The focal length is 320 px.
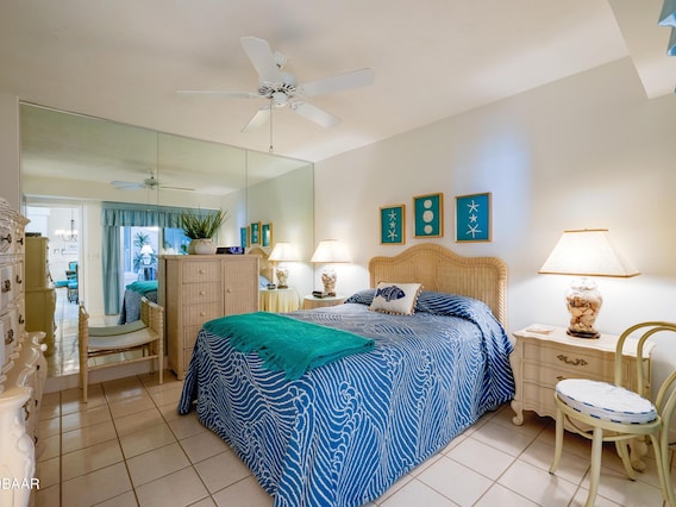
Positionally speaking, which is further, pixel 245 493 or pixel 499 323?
pixel 499 323

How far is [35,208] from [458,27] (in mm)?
3699

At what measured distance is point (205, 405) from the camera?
2.36 m

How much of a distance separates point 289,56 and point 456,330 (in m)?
2.28

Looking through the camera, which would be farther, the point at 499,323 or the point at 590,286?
the point at 499,323

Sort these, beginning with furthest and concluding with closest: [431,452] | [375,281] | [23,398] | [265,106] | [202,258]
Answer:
1. [375,281]
2. [202,258]
3. [265,106]
4. [431,452]
5. [23,398]

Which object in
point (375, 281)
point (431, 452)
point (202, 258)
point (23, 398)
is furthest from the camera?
point (375, 281)

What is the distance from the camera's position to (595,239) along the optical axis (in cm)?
225

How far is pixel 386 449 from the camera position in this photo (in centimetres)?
175

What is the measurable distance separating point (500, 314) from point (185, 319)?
3.00 meters

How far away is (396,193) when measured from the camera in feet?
12.5

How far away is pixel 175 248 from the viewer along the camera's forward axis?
3.52 metres

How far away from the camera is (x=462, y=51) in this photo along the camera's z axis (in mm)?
2231

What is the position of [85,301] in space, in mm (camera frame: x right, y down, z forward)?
(-2512, 478, 3106)

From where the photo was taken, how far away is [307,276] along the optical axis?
15.9 ft

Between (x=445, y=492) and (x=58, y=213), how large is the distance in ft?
12.5

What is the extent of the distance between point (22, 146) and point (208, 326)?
235 centimetres

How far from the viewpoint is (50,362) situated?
2.94 m

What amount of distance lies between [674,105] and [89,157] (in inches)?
187

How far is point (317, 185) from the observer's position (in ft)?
16.0

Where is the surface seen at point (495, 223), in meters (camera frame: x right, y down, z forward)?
(1.43, -0.28, 3.01)

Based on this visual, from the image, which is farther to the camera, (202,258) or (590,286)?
(202,258)

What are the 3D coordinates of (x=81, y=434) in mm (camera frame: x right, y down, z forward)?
(-1827, 1290, 2226)
